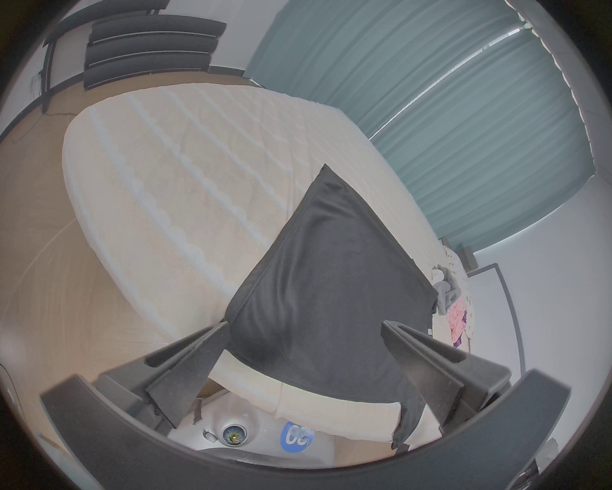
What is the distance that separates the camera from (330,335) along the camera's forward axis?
20.9cm

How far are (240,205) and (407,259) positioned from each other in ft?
1.57

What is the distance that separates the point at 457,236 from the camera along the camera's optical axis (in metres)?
1.46

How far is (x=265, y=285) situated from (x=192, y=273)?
0.268 feet

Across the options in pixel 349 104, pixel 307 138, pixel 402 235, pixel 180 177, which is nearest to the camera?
pixel 180 177

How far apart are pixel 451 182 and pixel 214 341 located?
1924 millimetres

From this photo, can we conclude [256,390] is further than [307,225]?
No

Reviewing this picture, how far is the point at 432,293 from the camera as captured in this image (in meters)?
0.49

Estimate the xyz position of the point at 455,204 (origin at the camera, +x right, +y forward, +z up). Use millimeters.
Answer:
(1513, 1273, 402)

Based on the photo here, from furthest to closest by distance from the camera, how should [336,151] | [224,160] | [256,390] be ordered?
[336,151] > [224,160] > [256,390]

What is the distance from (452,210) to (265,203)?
1929mm

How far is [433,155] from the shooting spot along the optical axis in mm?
1139

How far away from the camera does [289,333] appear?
17.7 cm

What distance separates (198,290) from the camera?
0.15 meters

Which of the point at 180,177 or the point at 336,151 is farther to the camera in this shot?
the point at 336,151

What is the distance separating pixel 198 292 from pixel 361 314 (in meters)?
0.25

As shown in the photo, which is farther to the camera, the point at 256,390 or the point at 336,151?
the point at 336,151

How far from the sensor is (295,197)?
288 mm

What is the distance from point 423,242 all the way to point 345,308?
2.572 ft

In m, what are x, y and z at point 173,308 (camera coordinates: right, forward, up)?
(-0.129, 0.130, -0.062)

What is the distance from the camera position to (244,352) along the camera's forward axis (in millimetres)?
142

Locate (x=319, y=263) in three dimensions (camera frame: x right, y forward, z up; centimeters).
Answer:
(2.1, 25.1, -2.7)

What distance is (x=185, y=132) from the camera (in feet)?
0.65
